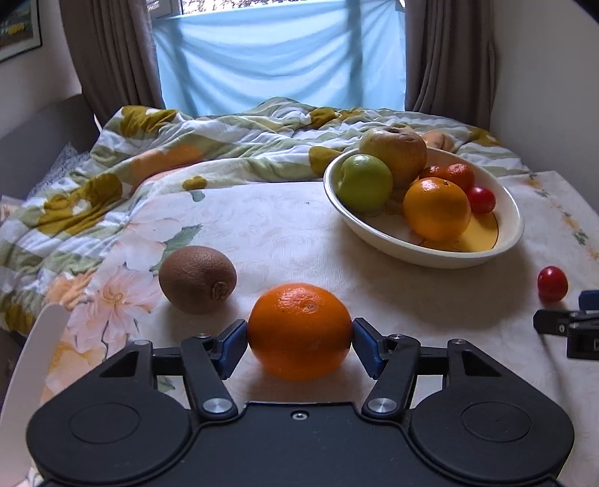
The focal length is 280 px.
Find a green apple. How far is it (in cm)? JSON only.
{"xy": [365, 186], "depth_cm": 22.4}
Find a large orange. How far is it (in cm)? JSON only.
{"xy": [298, 325], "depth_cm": 12.5}
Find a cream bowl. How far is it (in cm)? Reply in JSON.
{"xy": [510, 222], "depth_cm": 20.5}
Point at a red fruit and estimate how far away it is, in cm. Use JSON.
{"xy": [481, 198], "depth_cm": 23.1}
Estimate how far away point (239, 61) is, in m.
1.136
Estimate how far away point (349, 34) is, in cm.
102.4
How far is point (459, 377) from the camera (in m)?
0.070
